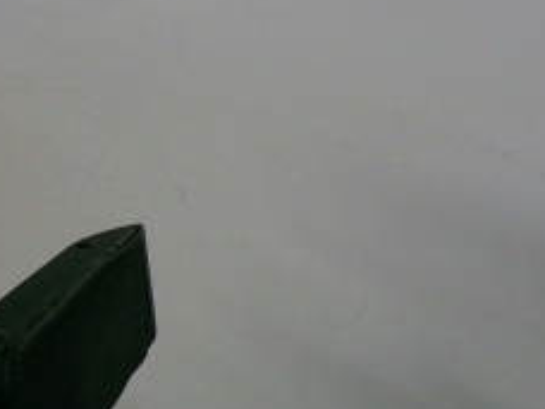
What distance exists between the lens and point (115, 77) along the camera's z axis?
249 millimetres

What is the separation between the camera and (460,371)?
132 mm

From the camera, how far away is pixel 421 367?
5.31 inches

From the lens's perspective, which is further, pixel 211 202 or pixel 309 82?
pixel 309 82

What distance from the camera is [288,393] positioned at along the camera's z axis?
0.136 meters

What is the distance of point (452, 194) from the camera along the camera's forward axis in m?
0.174

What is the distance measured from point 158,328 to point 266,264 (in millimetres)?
37

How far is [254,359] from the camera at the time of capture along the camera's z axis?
0.144 metres

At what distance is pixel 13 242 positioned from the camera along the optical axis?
0.187 meters

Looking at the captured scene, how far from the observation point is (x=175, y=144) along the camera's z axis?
211 mm

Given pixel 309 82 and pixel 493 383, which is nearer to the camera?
pixel 493 383

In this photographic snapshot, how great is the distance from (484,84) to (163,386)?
17.0 cm

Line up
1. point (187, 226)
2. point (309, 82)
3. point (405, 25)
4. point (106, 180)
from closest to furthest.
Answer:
1. point (187, 226)
2. point (106, 180)
3. point (309, 82)
4. point (405, 25)

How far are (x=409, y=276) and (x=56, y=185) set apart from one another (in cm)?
13.4

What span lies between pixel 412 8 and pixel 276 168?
131 mm

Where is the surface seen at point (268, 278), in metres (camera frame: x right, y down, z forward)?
(-0.001, 0.023, 0.162)

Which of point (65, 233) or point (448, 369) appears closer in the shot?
point (448, 369)

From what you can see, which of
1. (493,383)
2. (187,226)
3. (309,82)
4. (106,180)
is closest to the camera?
(493,383)

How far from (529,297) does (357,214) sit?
2.38 inches

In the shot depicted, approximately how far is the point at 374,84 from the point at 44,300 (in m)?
0.180

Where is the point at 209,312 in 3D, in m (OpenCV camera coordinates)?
(-0.018, 0.032, 0.157)

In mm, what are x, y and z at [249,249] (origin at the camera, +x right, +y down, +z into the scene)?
(-7, 15, 171)

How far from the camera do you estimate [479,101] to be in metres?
0.206
